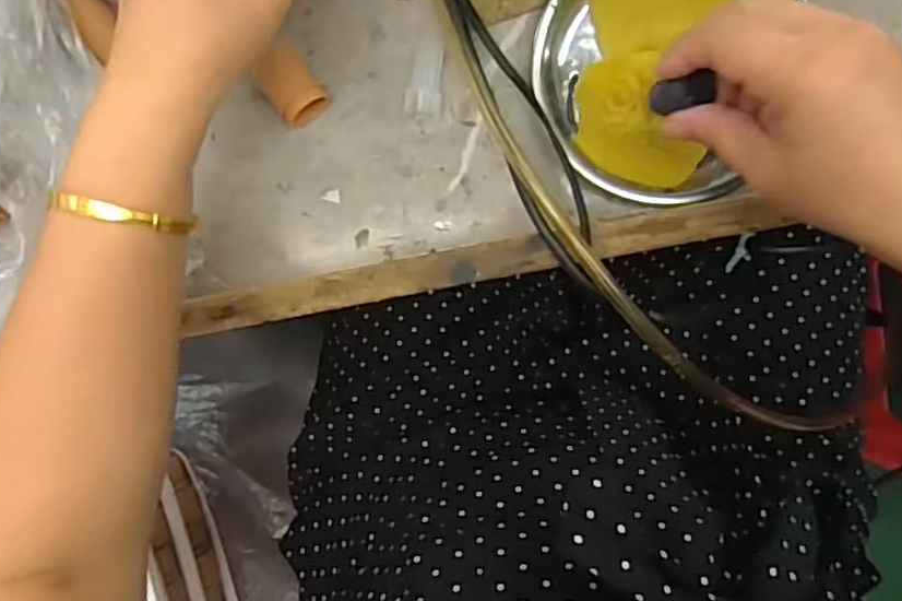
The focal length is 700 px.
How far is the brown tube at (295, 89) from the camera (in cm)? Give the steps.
Edges: (264, 53), (315, 117)
True span ≈ 4.3 cm
Span in the image = sqrt((315 - 264)^2 + (117 - 53)^2) = 82 px
Depth = focal length * true span / span in the image = 700 * 4.3 / 82 = 36.7 cm
